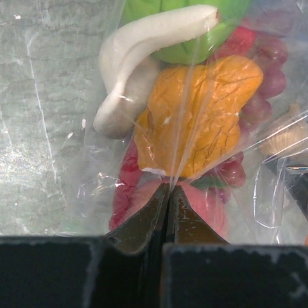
[request] Exercise: find the lateral displacement from the fingertips to the pink-red peach located at (x=204, y=202).
[reply] Around 0.019 m right.
[request] Is the green ball located at (x=194, y=49) leftwards compared to the claw?
[reply] no
[request] Is the green ball located at (x=194, y=49) still farther away than 0.1 m along the line the tool tip is pointing?
[reply] no
[request] What forward distance along the gripper's pointing direction separates the fingertips from the pink-red peach located at (x=204, y=202)?
[reply] 0.006 m or so.
